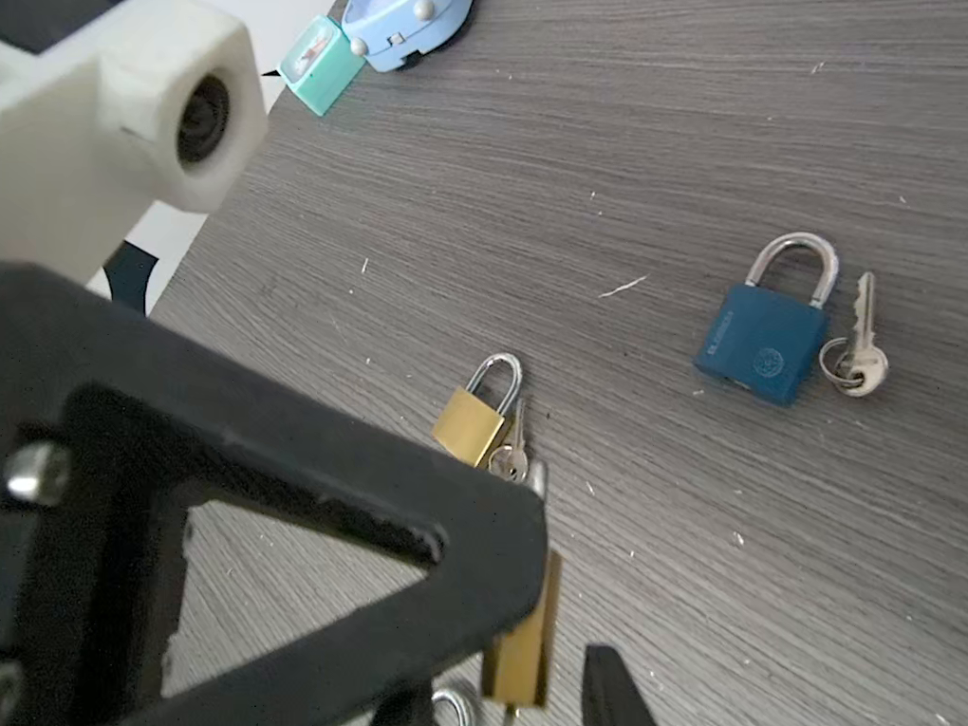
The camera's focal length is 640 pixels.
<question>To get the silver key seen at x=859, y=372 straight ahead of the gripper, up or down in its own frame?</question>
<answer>down</answer>
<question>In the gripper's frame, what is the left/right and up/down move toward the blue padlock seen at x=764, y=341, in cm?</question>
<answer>right by 9.4, then down by 2.6</answer>
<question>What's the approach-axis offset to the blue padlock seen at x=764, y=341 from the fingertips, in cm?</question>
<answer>14.1</answer>
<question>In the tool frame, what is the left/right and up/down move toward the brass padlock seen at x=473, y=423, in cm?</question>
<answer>left by 1.6, then down by 8.9</answer>
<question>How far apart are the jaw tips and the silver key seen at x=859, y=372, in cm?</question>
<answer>17.7</answer>
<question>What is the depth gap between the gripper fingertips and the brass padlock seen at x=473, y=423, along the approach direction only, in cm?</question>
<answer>18.3</answer>
